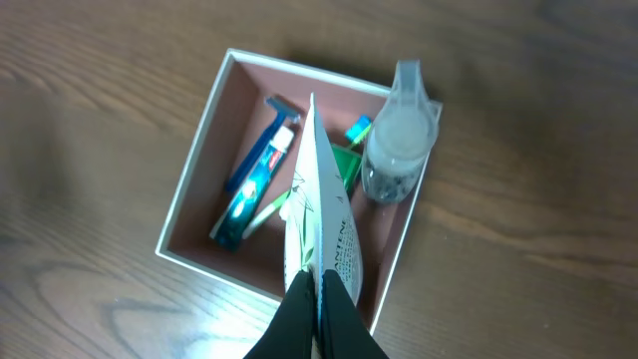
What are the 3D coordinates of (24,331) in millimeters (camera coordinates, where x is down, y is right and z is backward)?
(181, -345, -380)

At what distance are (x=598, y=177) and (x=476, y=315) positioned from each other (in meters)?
0.183

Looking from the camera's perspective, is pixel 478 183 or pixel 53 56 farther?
pixel 53 56

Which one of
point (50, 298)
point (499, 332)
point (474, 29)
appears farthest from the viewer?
point (50, 298)

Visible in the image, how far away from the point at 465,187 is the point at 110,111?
0.423 meters

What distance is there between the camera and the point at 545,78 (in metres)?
0.334

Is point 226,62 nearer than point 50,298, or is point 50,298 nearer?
point 226,62

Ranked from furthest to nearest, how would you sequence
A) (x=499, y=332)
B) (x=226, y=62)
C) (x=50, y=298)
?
(x=50, y=298) > (x=499, y=332) > (x=226, y=62)

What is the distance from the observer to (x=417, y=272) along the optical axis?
0.329m

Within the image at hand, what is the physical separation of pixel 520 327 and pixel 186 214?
0.336m

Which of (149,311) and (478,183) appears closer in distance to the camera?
(478,183)

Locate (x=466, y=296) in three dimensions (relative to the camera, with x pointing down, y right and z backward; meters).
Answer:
(0.118, 0.149, -0.320)

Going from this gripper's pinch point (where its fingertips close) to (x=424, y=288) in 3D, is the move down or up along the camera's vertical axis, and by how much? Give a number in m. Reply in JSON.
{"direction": "down", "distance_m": 0.077}

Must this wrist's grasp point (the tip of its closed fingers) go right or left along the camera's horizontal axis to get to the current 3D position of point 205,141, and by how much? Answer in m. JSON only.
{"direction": "left", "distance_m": 0.098}

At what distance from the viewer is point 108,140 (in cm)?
39.3

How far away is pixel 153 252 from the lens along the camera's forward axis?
0.369 metres

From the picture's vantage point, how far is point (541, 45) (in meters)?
0.338

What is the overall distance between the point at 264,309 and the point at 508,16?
0.411 metres

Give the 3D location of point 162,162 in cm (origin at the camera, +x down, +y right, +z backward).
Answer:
(-1.9, -18.0, -38.0)

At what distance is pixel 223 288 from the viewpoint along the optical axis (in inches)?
13.95

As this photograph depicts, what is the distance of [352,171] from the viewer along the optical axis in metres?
0.318

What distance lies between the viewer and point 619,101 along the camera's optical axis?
322 mm

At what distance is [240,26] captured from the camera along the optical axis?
1.264 feet

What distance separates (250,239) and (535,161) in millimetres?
307

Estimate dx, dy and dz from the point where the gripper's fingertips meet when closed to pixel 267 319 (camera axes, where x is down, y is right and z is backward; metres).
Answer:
(0.116, -0.052, -0.250)

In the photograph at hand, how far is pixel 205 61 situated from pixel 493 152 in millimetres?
340

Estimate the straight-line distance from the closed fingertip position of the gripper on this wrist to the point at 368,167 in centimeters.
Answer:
15.6
